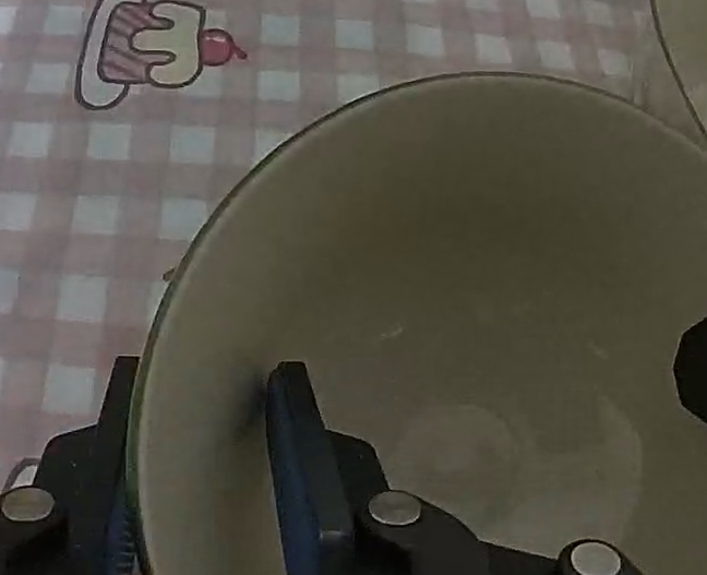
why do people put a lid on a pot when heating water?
a lid keeps the heat in so the water boils sooner.
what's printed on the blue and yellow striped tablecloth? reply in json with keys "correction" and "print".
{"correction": "the cloth is pink and white checked, not blue and yellow striped", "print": "a cartoon dessert with a red cherry-like ball"}
Could you tell me how far apart the spot at (x=126, y=143) and the point seen at (x=504, y=271) really are? In m, please. Leave out the unit.
0.111
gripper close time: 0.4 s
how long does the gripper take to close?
the gripper takes 0.4 s to close.
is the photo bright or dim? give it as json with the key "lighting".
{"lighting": "dim"}
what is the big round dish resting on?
a checkered tablecloth
